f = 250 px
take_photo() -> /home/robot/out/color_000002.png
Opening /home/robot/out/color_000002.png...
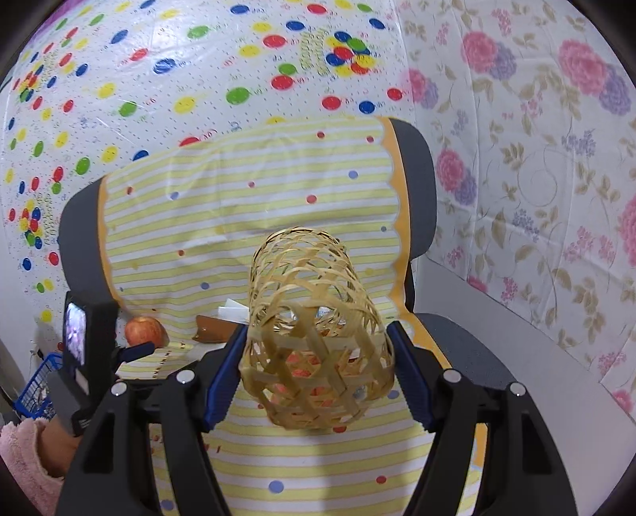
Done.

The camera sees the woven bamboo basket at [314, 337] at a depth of 3.1 in.
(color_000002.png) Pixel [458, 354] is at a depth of 11.3 in.
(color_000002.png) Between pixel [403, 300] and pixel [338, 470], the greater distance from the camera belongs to pixel [403, 300].
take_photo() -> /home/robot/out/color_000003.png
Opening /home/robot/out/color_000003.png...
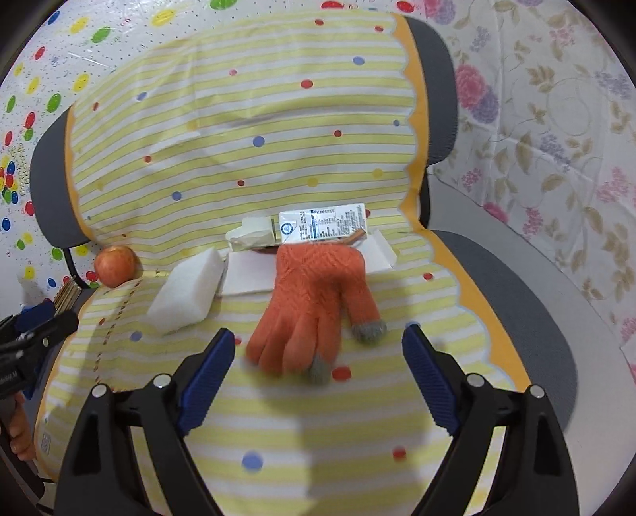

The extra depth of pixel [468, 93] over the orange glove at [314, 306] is 5.3 in.
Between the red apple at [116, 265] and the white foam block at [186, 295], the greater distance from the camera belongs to the red apple.
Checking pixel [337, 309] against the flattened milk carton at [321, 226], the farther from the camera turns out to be the flattened milk carton at [321, 226].
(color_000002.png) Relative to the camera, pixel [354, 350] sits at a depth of 3.3 in.
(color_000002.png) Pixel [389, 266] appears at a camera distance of 16.0 in.
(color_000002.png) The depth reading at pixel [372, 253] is 15.5 in.
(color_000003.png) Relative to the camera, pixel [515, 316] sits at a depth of 7.1 in.
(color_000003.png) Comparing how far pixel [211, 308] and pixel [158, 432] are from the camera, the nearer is pixel [158, 432].
